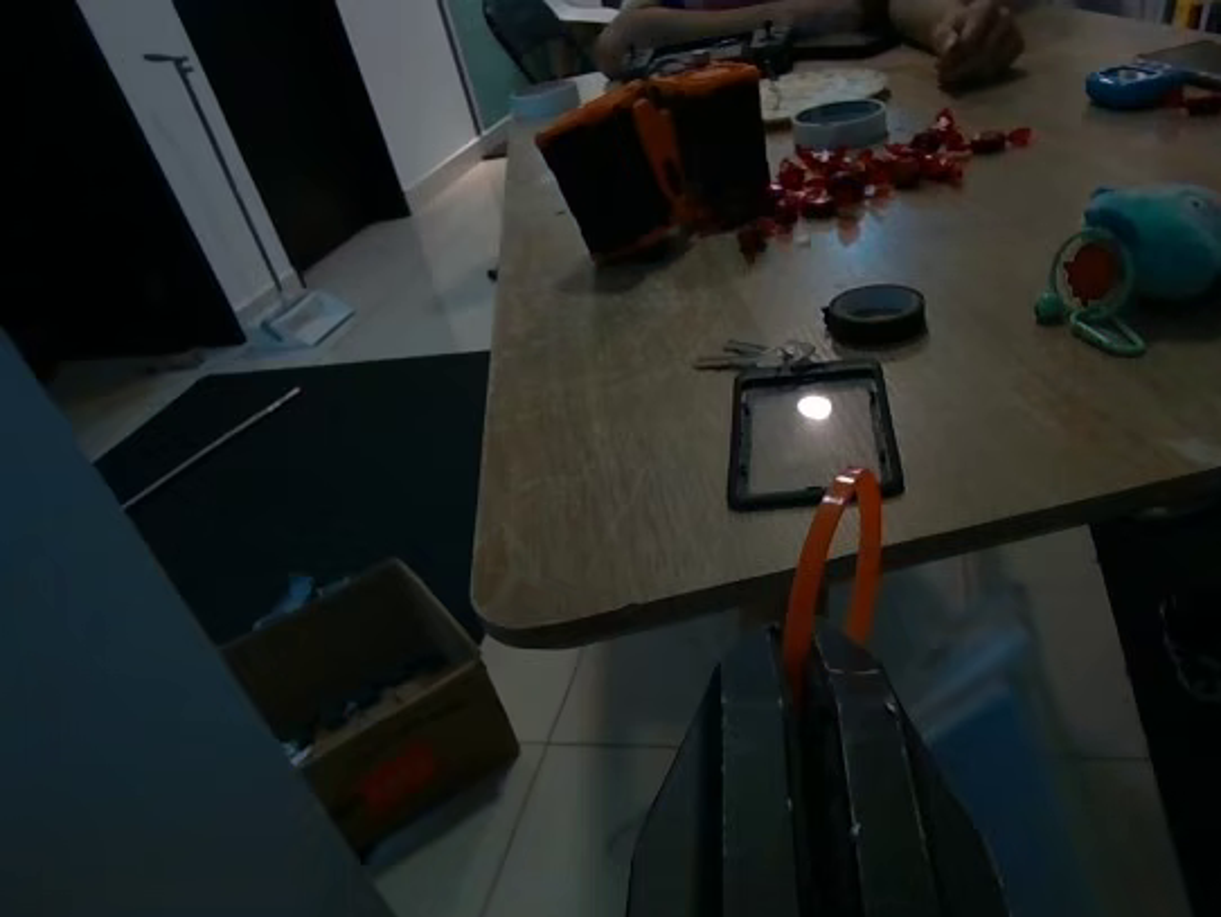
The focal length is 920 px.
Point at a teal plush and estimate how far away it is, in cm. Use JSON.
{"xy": [1188, 237], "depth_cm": 40.4}
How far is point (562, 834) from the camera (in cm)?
113.4
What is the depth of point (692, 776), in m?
0.08
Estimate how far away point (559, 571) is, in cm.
34.5
